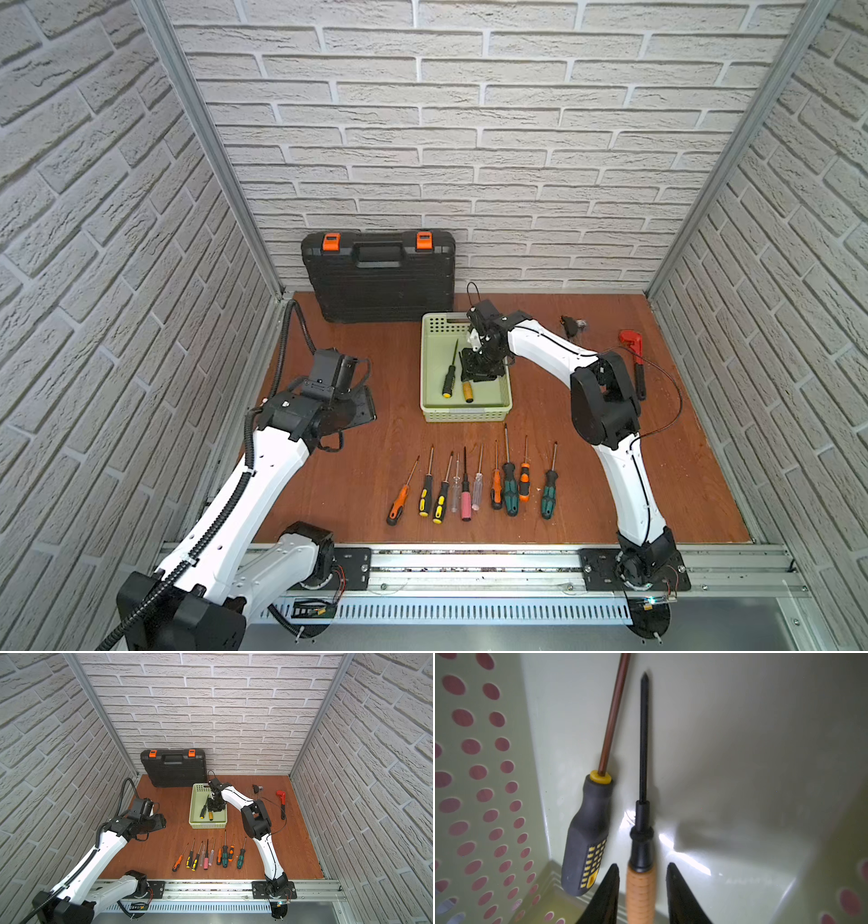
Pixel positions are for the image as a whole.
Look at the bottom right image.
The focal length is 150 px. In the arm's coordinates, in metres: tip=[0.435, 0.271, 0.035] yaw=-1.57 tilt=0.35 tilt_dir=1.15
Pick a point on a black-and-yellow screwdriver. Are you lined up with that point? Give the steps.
Black-and-yellow screwdriver: at (587, 841)
Going straight down, the gripper lands at: (650, 864)
Offset right in the image ≈ -0.043 m
Offset up in the image ≈ 0.012 m
Image right, in the arm's axes = (cos(yaw), sin(yaw)) = (cos(-1.57), sin(-1.57)) = (0.001, -1.000)
Image up, in the arm's axes = (-sin(yaw), cos(yaw)) = (1.000, 0.001)
Move = offset right × image right + offset up × image up = -0.043 × (0.001, -1.000) + 0.012 × (1.000, 0.001) = (0.012, 0.043) m
Goal = tip + move = (0.435, 0.271) + (0.012, 0.043) = (0.447, 0.314) m
Length of the move = √(0.012² + 0.043²) = 0.045 m
Lined up (within 0.02 m)? 0.045 ≥ 0.02, so no
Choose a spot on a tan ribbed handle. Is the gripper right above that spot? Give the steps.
Tan ribbed handle: at (641, 887)
Going straight down, the gripper lands at: (650, 864)
Offset right in the image ≈ -0.005 m
Offset up in the image ≈ -0.015 m
Image right, in the arm's axes = (cos(yaw), sin(yaw)) = (cos(-1.57), sin(-1.57)) = (0.001, -1.000)
Image up, in the arm's axes = (-sin(yaw), cos(yaw)) = (1.000, 0.001)
Move = offset right × image right + offset up × image up = -0.005 × (0.001, -1.000) + (-0.015) × (1.000, 0.001) = (-0.015, 0.005) m
Goal = tip + move = (0.435, 0.271) + (-0.015, 0.005) = (0.420, 0.276) m
Length of the move = √((-0.015)² + 0.005²) = 0.016 m
Lined up (within 0.02 m)? 0.016 < 0.02, so yes
